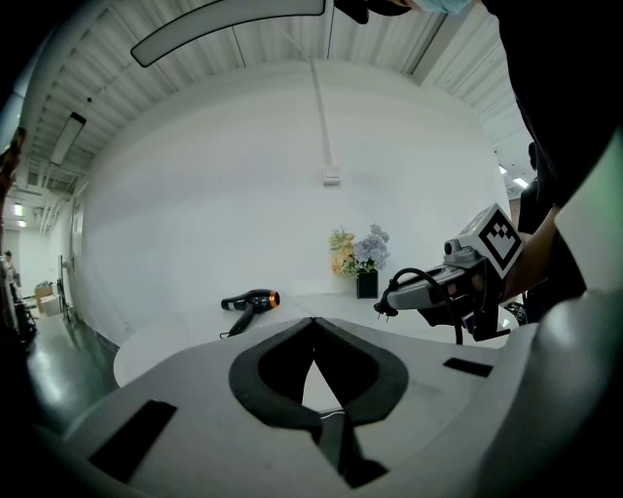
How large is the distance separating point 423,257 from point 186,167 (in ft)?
5.267

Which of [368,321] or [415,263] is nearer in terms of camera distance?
[368,321]

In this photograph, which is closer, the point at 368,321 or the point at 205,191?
the point at 368,321

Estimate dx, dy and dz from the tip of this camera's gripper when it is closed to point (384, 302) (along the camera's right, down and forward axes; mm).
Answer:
(92, 21, 77)

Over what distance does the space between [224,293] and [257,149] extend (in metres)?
0.845

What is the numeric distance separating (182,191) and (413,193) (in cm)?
143.7

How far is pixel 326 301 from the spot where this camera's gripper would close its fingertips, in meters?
0.555

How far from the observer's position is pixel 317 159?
745 mm

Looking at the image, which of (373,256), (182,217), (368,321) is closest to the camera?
(368,321)

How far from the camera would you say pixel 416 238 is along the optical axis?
749mm

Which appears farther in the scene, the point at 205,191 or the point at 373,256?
the point at 205,191

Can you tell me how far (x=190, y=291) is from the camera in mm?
714

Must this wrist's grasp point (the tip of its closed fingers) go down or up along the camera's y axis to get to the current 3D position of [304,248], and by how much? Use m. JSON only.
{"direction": "up", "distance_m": 0.054}

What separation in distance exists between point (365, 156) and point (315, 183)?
0.354 metres

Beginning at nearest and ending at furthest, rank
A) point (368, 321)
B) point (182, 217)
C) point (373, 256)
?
point (368, 321) → point (373, 256) → point (182, 217)

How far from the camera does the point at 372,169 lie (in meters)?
0.752

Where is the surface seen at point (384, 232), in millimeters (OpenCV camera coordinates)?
(288, -63, 547)

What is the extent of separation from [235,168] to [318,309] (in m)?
0.866

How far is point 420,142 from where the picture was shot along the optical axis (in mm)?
773

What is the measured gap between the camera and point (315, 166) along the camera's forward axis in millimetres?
744

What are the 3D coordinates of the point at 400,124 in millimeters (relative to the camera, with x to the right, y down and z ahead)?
(634, -900, 772)

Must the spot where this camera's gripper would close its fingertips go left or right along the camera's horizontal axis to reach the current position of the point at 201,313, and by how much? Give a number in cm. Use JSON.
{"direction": "left", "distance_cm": 48.4}

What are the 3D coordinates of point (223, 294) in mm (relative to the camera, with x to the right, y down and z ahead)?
(-489, 251, 717)

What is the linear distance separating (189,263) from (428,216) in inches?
57.80

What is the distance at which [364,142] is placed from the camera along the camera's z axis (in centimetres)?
75.6

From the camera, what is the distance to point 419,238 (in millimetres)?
749

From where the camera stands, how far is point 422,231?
2.466 feet
